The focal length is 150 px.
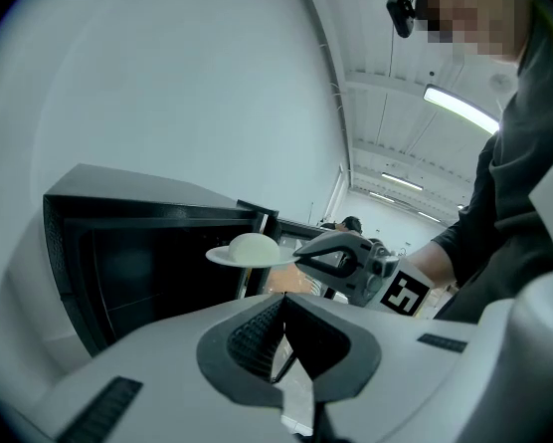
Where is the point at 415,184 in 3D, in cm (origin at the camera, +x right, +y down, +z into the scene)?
(361.2, -94.1, 298.6)

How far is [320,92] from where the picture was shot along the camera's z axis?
1352 millimetres

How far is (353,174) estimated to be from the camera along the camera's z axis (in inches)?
174.91

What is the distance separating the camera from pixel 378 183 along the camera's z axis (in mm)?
4330

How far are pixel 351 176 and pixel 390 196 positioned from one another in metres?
1.60

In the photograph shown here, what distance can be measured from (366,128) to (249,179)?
2.77m

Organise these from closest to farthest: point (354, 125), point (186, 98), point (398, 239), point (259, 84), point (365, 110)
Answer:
point (186, 98) → point (259, 84) → point (365, 110) → point (354, 125) → point (398, 239)

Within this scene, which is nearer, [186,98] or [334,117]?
[186,98]

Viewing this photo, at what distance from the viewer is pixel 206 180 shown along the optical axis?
30.40 inches

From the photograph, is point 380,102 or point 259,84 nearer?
point 259,84

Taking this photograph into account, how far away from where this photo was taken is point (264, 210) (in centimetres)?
35.7

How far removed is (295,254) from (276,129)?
1.16 m

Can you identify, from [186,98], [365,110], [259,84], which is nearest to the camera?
[186,98]

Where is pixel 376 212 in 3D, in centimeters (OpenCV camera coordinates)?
(356.2, -30.3, 474.4)

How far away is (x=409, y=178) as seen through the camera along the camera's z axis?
321.7 centimetres

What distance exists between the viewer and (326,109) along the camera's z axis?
64.51 inches

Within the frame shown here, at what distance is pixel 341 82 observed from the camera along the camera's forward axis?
1.36 meters

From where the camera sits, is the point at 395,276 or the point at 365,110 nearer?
the point at 395,276

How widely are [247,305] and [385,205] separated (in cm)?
607.2

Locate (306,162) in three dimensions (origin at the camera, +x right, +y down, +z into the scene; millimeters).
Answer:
(370, -721, 1742)

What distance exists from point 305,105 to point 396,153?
268.3cm

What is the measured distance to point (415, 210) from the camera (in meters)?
4.13

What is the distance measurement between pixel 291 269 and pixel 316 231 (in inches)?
5.88
